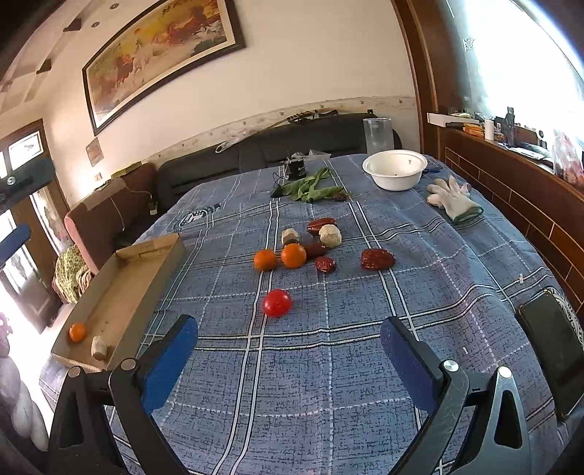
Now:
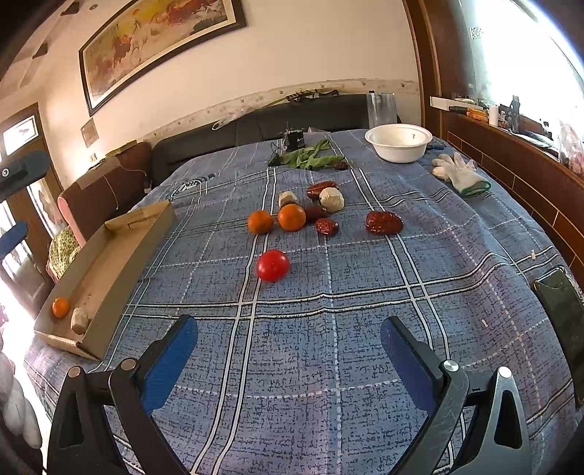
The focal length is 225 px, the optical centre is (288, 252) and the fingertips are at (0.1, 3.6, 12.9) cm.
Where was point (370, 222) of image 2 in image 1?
[364, 260]
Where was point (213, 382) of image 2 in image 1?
[228, 403]
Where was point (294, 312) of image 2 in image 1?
[296, 344]
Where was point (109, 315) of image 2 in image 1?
[129, 344]
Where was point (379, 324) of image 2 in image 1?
[368, 354]
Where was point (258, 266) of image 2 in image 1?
[264, 303]
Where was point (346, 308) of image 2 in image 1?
[340, 341]
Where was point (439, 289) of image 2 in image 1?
[425, 321]
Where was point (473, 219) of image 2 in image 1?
[461, 250]
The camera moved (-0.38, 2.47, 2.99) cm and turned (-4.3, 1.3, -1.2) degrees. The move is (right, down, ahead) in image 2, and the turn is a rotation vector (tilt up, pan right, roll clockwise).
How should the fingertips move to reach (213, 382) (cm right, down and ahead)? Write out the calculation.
In image 1: (228, 403)
Lens distortion: too large to triangulate
Estimated depth: about 14.3 cm
Right of the camera: about -5.7 cm
Down from the camera: about 9.8 cm
Offset = (right, down, depth) - fingertips = (-5.7, 9.8, 14.3) - (0.1, 3.6, 12.9) = (-5.8, 6.2, 1.4) cm
Between the fingers? no
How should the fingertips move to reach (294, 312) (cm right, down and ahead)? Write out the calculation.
In image 1: (296, 344)
Lens distortion: too large to triangulate
Estimated depth: about 18.4 cm
Right of the camera = (x - centre x) * depth / focal length = (294 - 288) * 18.4 / 225 = 0.5 cm
Down from the camera = (y - centre y) * depth / focal length = (312 - 252) * 18.4 / 225 = 4.9 cm
Offset = (right, down, depth) - fingertips = (0.5, 4.9, 18.4) - (0.1, 3.6, 12.9) = (0.4, 1.3, 5.5) cm
Between the fingers? no
